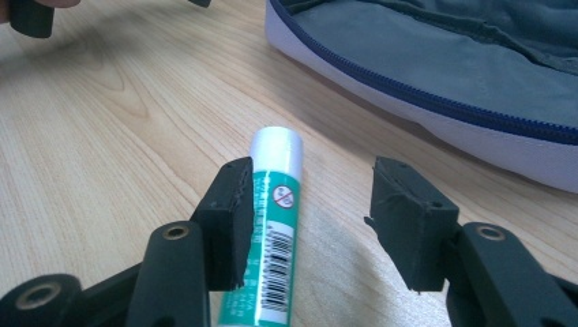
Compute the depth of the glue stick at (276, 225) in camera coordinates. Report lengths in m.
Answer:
0.109 metres, roughly.
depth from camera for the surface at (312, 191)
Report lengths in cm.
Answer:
Approximately 14.3 centimetres.
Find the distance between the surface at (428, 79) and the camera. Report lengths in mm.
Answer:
Approximately 171 millimetres.
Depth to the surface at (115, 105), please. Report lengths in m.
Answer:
The surface at (115, 105) sits about 0.197 metres away.
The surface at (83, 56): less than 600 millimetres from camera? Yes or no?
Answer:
yes
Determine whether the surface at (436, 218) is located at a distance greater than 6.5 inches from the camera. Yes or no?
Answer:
no
